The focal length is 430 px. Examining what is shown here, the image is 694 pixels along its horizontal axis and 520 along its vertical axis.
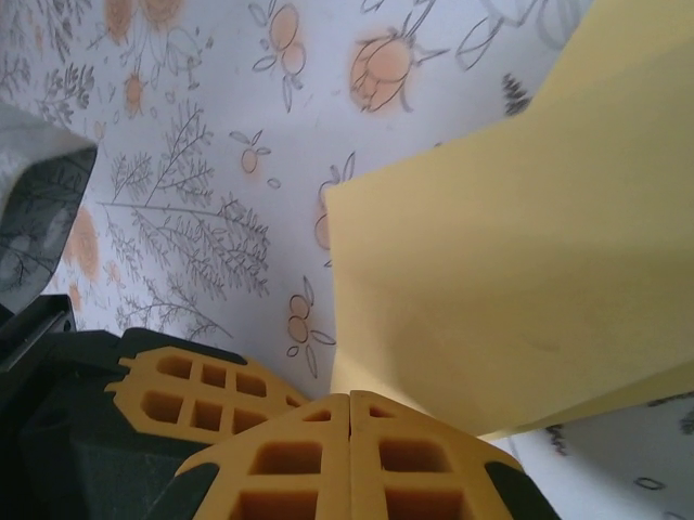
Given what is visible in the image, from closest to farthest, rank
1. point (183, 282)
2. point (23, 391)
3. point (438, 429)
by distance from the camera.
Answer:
point (438, 429), point (23, 391), point (183, 282)

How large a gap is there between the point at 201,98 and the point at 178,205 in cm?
4.7

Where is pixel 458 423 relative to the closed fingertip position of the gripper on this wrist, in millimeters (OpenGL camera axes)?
(24, -3, -3)

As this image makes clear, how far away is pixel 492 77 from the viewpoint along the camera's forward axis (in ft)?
0.29

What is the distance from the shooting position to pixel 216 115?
0.15m

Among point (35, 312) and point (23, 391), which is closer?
point (23, 391)

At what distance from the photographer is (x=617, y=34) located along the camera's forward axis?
70 millimetres

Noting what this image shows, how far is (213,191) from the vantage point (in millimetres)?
161

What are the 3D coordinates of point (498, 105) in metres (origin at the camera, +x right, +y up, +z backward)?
(0.031, 0.032, -0.087)

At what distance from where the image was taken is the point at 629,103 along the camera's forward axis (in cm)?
6.9

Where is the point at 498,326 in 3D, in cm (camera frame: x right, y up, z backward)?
(3.0, -1.3, -8.4)

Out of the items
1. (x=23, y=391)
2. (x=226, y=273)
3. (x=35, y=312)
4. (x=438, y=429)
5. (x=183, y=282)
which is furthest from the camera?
(x=183, y=282)

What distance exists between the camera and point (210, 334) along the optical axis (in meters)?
0.18

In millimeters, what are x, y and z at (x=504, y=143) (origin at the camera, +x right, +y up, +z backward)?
(30, 22, -81)

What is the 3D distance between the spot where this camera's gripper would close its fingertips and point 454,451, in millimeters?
31

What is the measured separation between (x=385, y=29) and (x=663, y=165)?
2.67 inches

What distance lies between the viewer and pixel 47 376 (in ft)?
0.36

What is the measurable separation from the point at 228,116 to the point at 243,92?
0.038ft

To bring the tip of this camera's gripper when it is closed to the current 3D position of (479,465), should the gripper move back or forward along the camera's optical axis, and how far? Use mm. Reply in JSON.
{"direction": "back", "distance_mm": 30}

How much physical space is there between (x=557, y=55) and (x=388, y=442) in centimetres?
7.6

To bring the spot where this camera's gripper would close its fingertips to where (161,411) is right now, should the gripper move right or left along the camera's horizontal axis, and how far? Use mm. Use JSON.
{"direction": "left", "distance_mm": 51}

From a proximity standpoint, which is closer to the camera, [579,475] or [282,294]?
[579,475]

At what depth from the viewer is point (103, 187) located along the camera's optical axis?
23.3 centimetres

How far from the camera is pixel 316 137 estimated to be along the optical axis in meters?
0.12

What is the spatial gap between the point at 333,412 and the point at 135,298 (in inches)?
7.22

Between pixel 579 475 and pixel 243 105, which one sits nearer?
pixel 579 475
